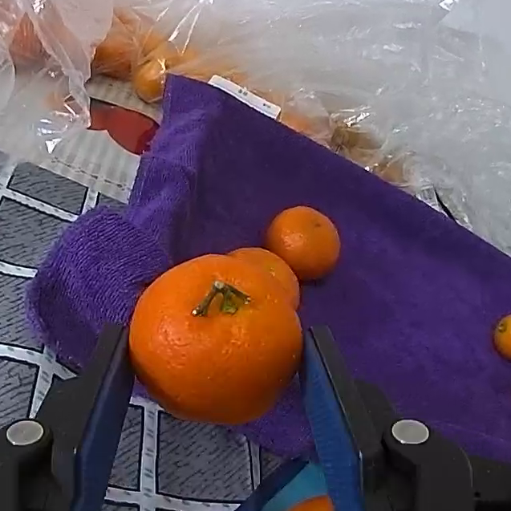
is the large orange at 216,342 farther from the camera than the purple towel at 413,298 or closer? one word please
Closer.
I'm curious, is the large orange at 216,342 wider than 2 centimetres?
Yep.
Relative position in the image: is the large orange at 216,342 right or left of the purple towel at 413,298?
Left.
